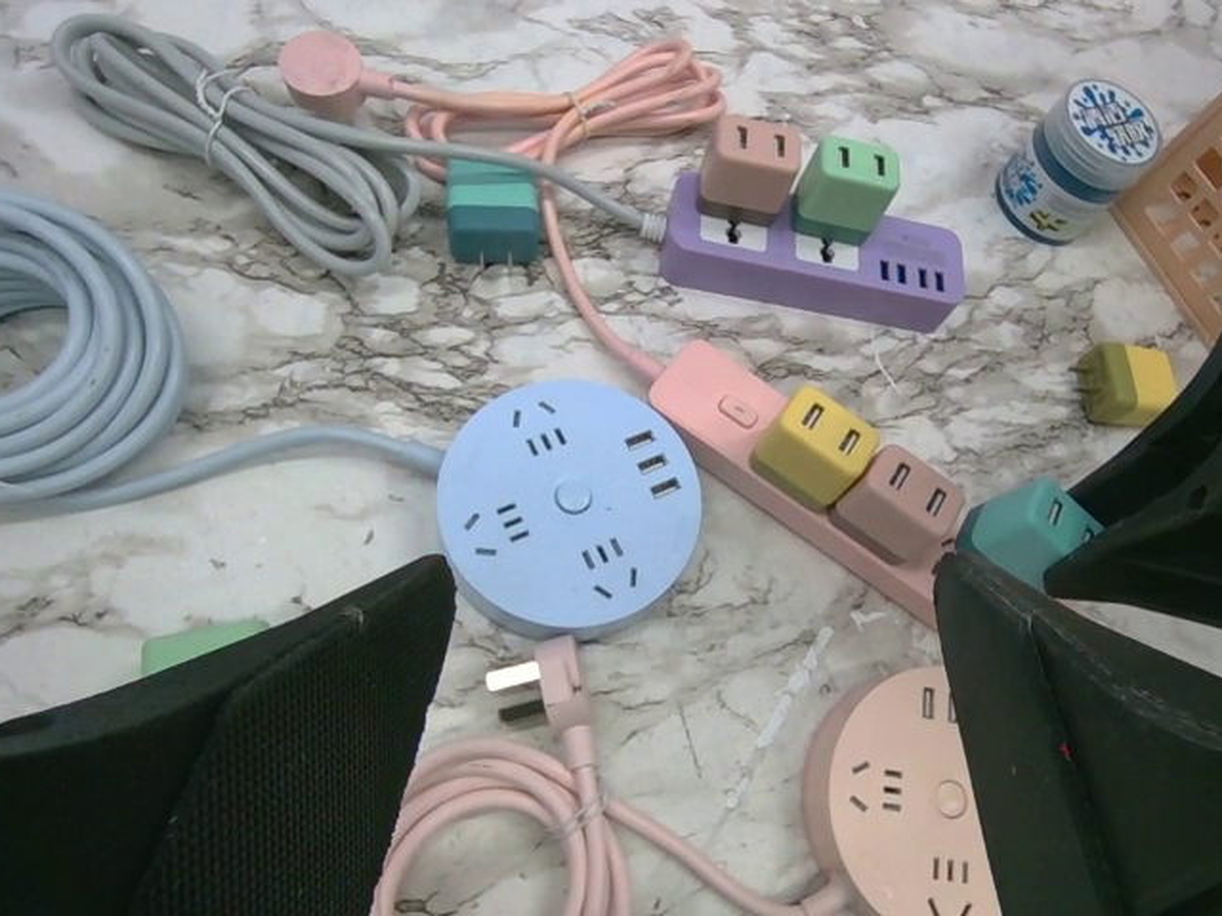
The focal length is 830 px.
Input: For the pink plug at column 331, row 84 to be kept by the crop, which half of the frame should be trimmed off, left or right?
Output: right
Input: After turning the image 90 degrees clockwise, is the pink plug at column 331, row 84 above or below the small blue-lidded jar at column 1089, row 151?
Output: above
